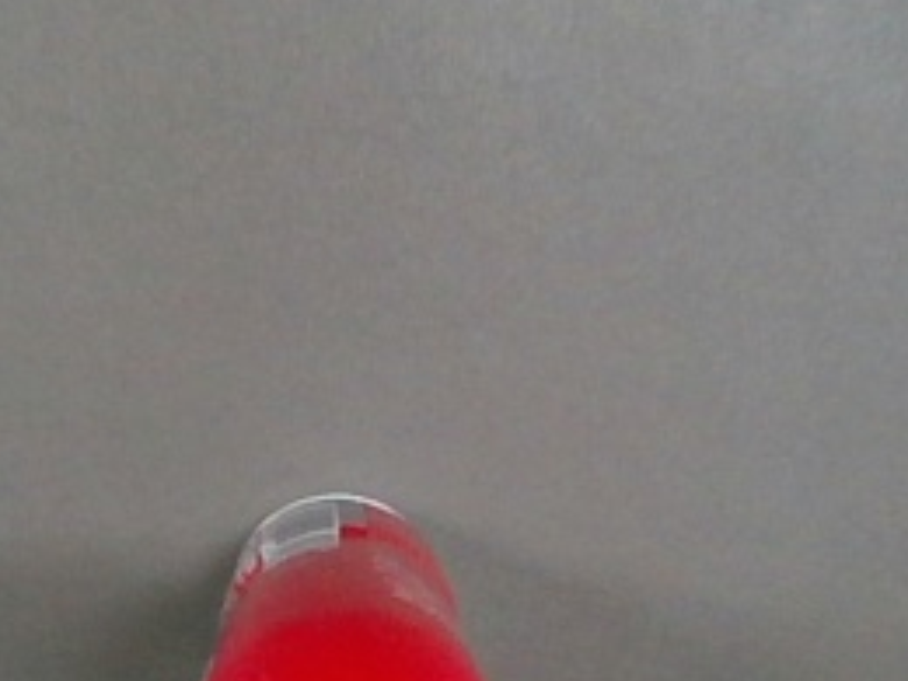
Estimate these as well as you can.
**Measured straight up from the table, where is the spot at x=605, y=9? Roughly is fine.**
About 0 cm

